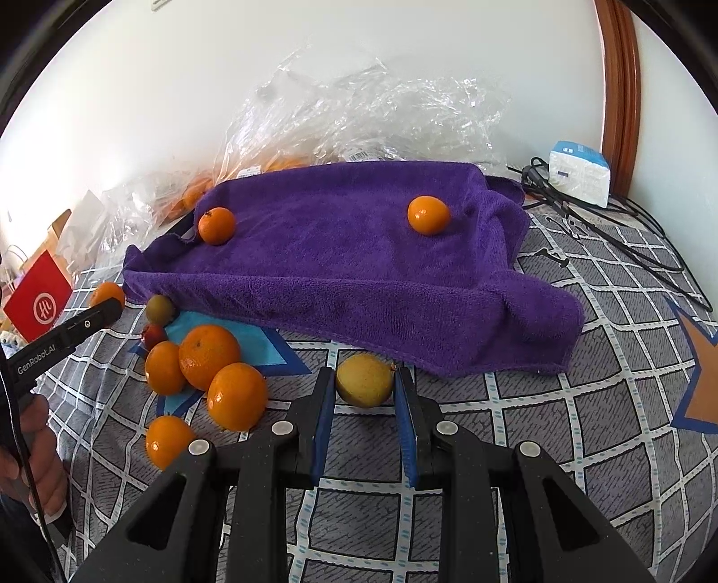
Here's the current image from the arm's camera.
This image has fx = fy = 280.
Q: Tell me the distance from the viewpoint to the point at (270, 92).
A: About 11.5 inches.
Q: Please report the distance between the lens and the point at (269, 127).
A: Around 13.8 inches.
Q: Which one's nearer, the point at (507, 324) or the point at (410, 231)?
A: The point at (507, 324) is nearer.
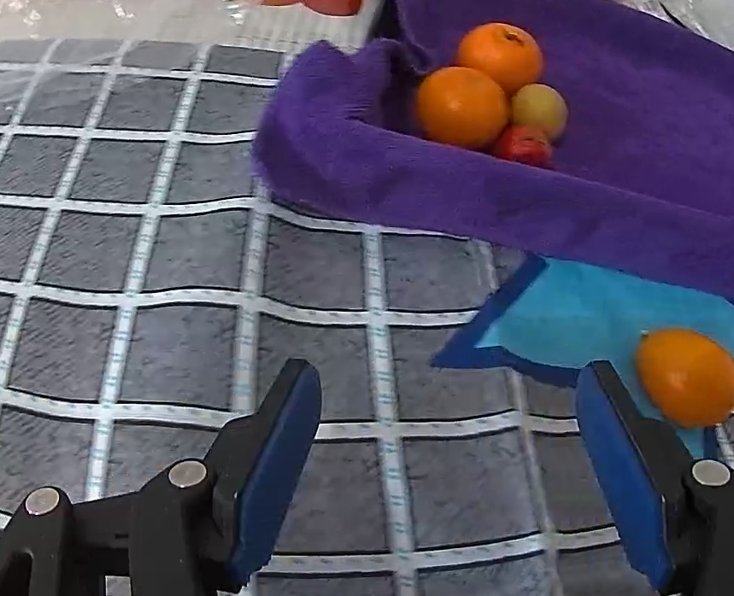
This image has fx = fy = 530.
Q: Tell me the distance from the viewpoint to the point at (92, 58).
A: About 8.4 inches.
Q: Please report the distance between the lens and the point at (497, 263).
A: Around 7.5 inches.
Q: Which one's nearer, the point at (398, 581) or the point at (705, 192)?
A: The point at (398, 581) is nearer.
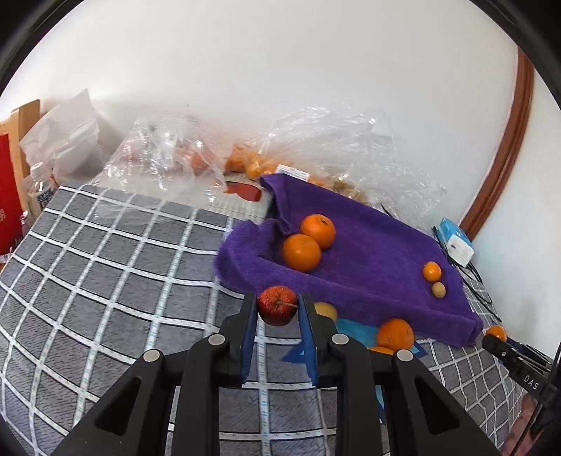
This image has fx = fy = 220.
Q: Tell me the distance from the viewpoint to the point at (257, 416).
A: About 4.2 inches.
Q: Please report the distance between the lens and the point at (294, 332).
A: Around 6.7 inches.
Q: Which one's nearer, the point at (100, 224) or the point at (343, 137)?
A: The point at (100, 224) is nearer.
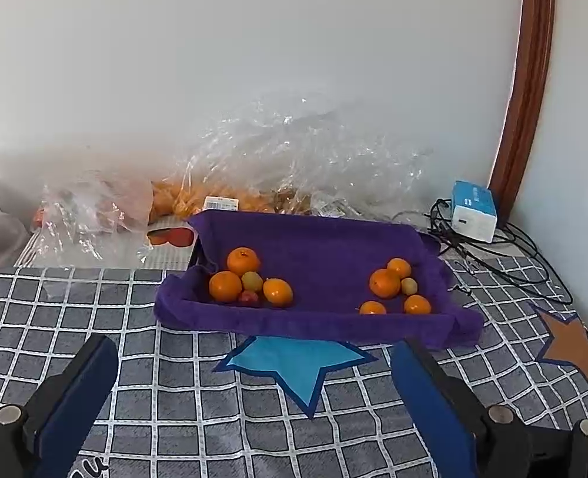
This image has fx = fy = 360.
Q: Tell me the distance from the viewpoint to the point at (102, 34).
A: About 18.4 inches.
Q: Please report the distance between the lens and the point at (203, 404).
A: Around 12.1 inches.
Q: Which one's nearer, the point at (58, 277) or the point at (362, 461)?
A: The point at (362, 461) is nearer.
